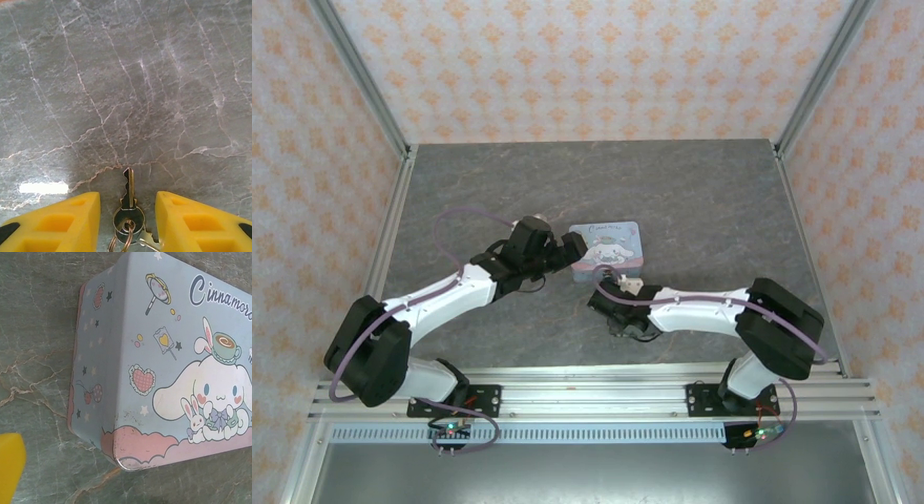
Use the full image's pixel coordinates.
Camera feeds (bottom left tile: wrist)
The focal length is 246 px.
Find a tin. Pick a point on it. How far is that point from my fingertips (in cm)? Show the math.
Where the fingertips would meet: at (146, 445), depth: about 9.4 cm
Tin: at (183, 361), depth: about 15.8 cm
Ahead = object depth - fingertip depth = 15.8 - 9.4 = 6.4 cm
Right of the fingertips: about 2.5 cm
Down from the fingertips: about -3.0 cm
Straight-line distance = sqrt(ahead^2 + right^2 + down^2) = sqrt(6.4^2 + 2.5^2 + (-3.0)^2) = 7.5 cm
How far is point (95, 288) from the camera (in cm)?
17.0
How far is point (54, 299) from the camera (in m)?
0.184
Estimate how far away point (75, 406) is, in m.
0.175
